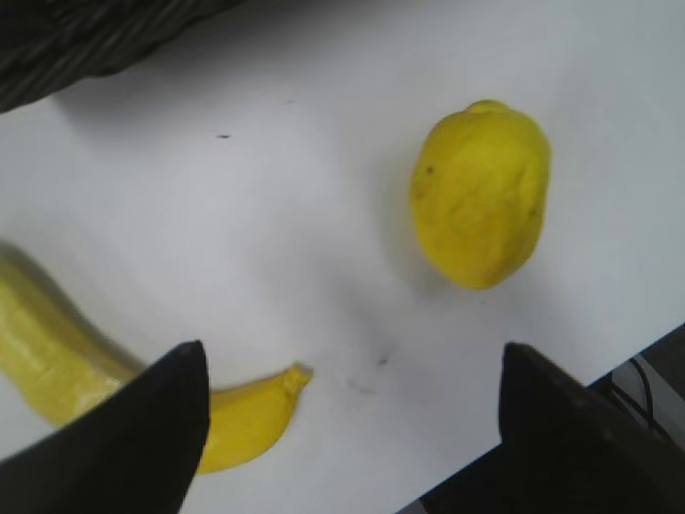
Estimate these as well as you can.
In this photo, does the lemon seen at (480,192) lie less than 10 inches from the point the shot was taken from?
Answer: yes
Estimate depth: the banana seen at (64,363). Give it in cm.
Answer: 23.5 centimetres, roughly.
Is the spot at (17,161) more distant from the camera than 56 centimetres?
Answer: no
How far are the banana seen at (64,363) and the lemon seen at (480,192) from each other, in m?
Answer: 0.194 metres or so.
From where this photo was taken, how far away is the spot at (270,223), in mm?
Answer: 263 millimetres or so.
